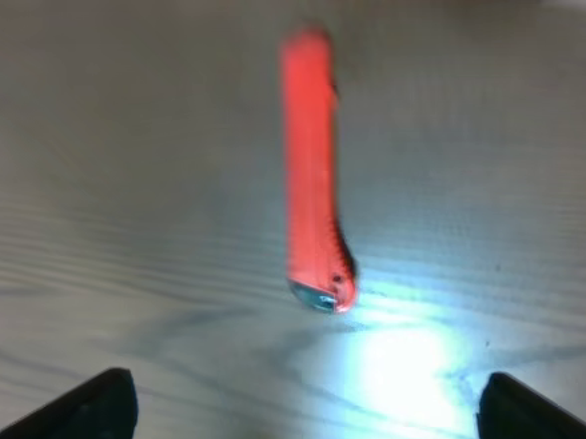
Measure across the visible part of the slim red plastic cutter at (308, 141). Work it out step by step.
Physical span ≈ 14.7 cm
Edge pixels: (299, 34), (324, 309)
Span in the image = √((324 − 299)² + (309 − 34)²) = 276 px
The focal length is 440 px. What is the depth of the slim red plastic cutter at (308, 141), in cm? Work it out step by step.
Depth = focal length × physical span ÷ span in the image = 440 × 14.7 ÷ 276 = 23.4 cm
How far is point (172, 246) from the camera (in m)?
0.271
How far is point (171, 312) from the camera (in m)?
0.286
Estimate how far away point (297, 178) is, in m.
0.231
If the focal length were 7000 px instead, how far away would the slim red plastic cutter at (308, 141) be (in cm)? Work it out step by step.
Depth = focal length × physical span ÷ span in the image = 7000 × 14.7 ÷ 276 = 372.8 cm
